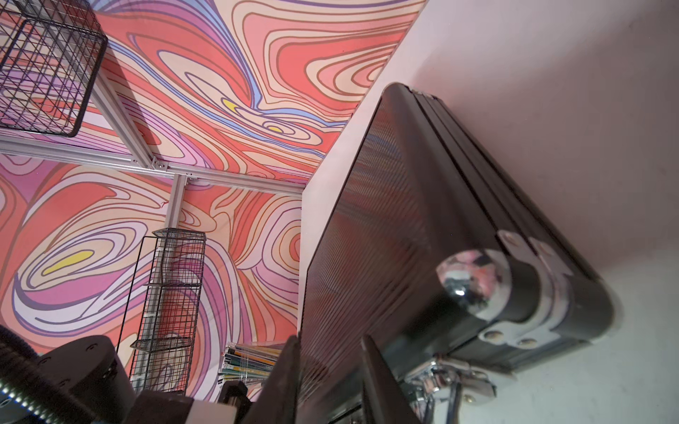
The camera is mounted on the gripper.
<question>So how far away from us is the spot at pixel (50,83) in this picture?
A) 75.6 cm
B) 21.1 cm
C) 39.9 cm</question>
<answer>C</answer>
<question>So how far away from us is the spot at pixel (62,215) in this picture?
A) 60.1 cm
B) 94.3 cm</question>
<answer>A</answer>
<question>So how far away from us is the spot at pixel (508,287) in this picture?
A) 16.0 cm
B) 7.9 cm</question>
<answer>B</answer>
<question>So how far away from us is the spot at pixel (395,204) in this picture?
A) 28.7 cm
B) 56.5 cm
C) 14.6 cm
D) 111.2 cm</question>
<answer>C</answer>
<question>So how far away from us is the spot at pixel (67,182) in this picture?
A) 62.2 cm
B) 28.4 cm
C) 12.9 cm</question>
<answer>A</answer>
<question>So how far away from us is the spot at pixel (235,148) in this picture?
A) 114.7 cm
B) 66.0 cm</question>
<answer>B</answer>
